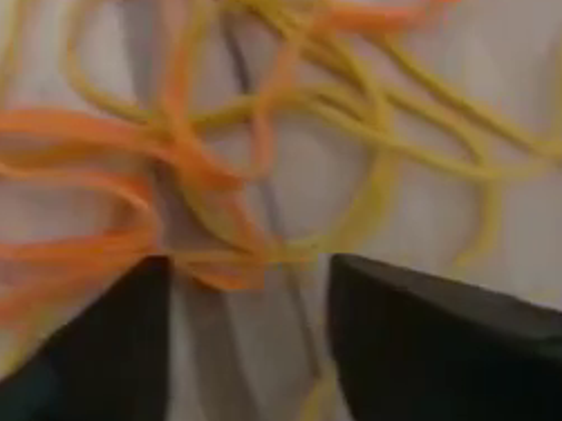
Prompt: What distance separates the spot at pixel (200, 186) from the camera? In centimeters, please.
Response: That's 12 centimeters.

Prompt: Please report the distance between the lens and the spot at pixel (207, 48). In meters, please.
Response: I'd say 0.12 meters.

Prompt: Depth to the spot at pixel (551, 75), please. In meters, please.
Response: Estimated at 0.13 meters.

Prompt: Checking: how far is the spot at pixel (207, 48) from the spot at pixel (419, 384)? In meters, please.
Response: roughly 0.06 meters

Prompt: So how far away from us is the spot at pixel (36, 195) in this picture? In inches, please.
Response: It's roughly 4 inches from the lens.

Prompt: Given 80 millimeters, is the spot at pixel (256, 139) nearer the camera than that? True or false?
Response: False

